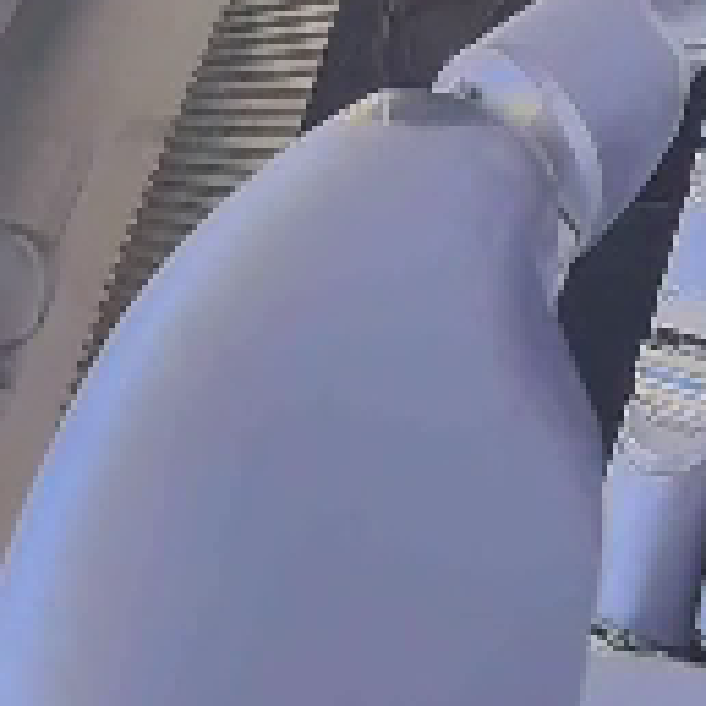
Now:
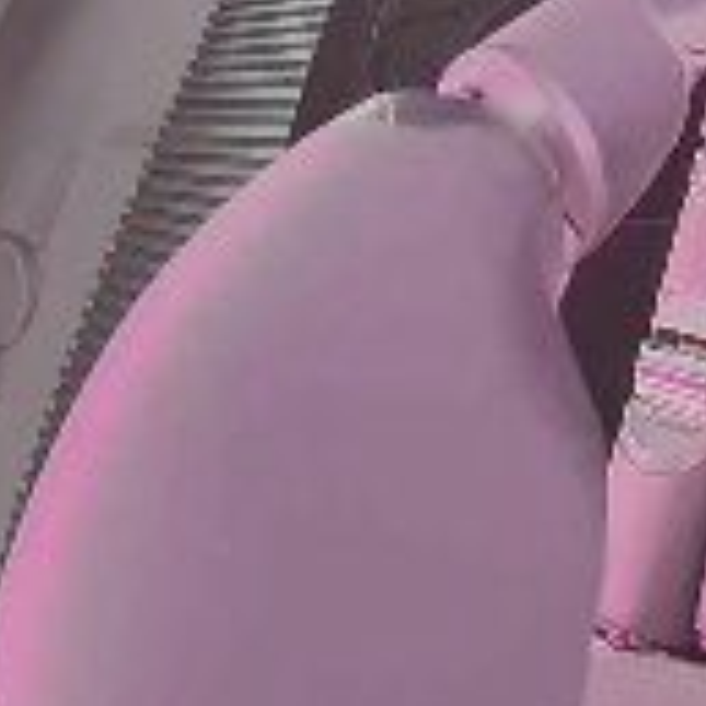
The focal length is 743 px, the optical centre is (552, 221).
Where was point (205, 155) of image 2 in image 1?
[217, 148]
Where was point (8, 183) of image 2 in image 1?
[22, 178]
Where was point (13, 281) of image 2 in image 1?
[29, 276]
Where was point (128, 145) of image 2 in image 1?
[142, 138]
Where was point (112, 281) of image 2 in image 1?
[127, 274]
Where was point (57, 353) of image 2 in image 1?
[73, 346]
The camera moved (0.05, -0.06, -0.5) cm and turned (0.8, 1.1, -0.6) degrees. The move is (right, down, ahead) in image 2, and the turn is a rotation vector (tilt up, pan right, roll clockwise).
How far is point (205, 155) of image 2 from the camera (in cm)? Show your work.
In image 1: (217, 148)
Lens distortion: too large to triangulate
Depth by eye ~ 147.9 cm
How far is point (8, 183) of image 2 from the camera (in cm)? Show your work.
In image 1: (22, 178)
Lens distortion: too large to triangulate
Depth by eye ~ 166.1 cm
